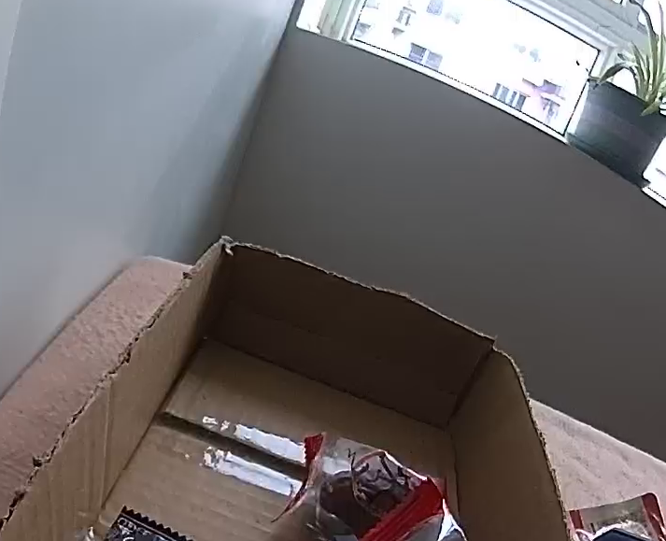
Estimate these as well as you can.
Please compare the point at (x=651, y=448) and the point at (x=159, y=293) and say which is nearer to the camera. Answer in a sentence.
Answer: From the camera's viewpoint, the closer of the point at (x=651, y=448) and the point at (x=159, y=293) is the point at (x=159, y=293).
From where this photo was taken, how far away is the point at (x=631, y=293)? Answer in a sentence.
Answer: The point at (x=631, y=293) is at a depth of 32.3 inches.
What depth would a depth sensor at the camera report for the point at (x=239, y=129)? Answer in a sentence.
Answer: The z-distance from the camera to the point at (x=239, y=129) is 26.8 inches.
What's the z-distance of the point at (x=446, y=359) from the camera? Answer in a sentence.
Answer: The distance between the lens and the point at (x=446, y=359) is 12.3 inches.
